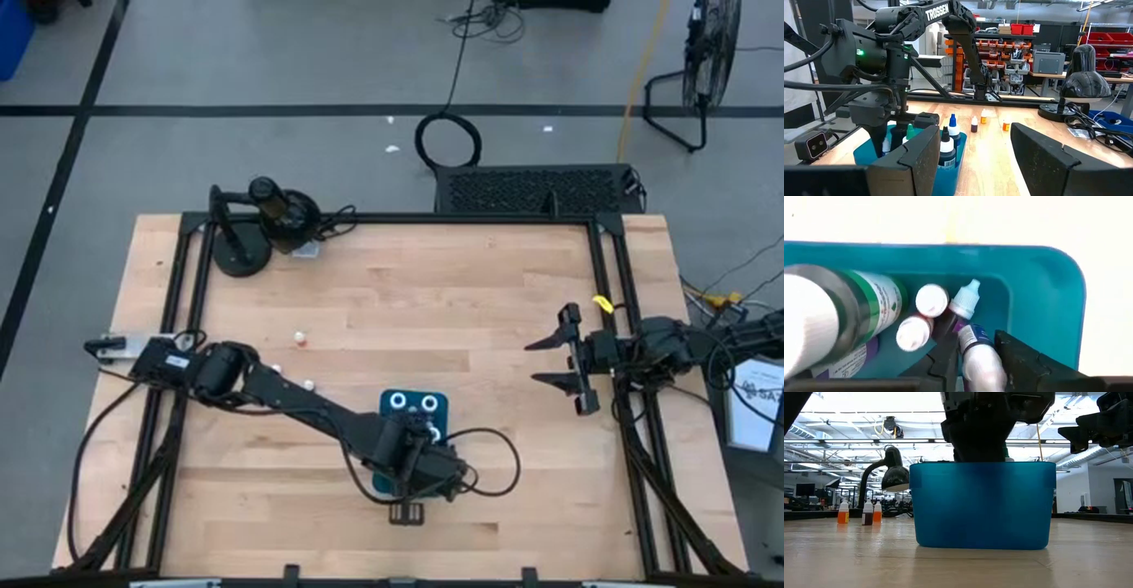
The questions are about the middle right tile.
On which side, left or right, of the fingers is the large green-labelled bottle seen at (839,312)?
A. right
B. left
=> B
